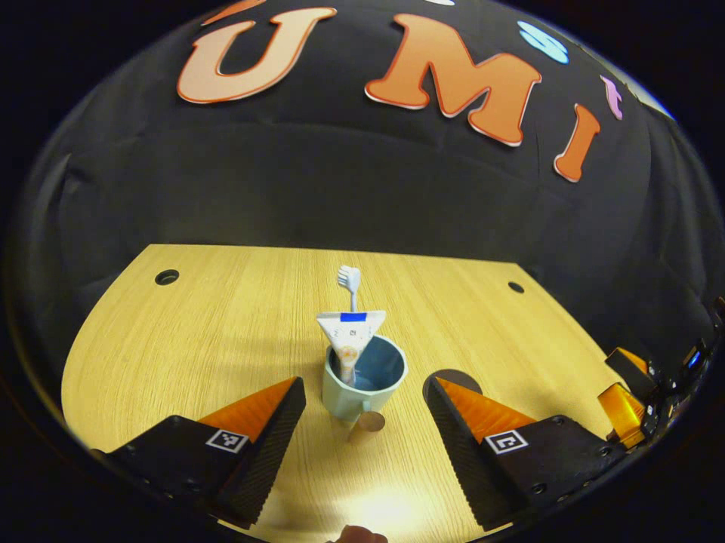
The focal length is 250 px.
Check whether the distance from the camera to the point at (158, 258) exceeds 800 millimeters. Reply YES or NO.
NO.
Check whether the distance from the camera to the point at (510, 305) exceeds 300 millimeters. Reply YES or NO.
YES.
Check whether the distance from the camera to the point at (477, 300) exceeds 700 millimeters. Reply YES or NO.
NO.
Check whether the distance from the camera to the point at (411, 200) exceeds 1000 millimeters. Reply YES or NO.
NO.
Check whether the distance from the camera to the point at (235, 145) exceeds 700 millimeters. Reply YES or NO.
NO.
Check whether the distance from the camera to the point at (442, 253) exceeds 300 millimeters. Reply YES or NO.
YES.
